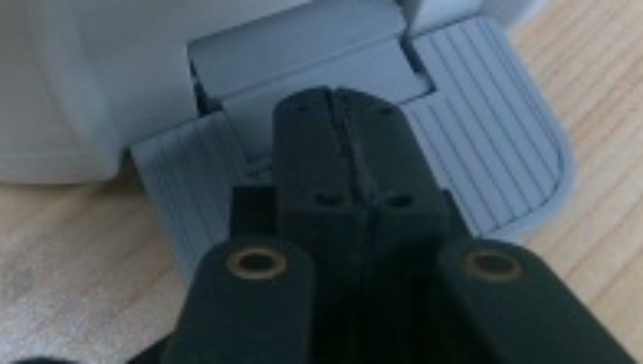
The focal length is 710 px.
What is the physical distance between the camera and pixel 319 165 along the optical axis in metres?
0.086

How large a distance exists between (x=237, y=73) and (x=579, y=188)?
2.69 inches

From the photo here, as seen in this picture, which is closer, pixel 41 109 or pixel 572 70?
pixel 41 109

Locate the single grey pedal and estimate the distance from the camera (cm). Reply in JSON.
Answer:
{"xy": [510, 126], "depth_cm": 10.5}

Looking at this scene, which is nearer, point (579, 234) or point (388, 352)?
point (388, 352)

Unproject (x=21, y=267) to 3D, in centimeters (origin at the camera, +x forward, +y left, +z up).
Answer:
(11.7, 5.0, -1.4)

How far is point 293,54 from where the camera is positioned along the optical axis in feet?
0.339

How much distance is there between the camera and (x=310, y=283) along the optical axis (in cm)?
6.9

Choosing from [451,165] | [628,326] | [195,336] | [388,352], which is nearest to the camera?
[195,336]

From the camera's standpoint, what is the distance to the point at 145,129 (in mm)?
96

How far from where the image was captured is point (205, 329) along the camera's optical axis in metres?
0.062

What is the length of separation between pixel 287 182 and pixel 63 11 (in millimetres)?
32

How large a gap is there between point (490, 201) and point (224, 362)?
5.4cm

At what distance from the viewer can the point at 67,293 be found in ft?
0.382

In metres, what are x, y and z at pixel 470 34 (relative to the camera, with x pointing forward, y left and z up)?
(0.110, -0.023, 0.023)

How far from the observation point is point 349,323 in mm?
81

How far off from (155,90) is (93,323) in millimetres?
40

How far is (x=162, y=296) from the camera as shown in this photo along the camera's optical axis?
0.386 feet
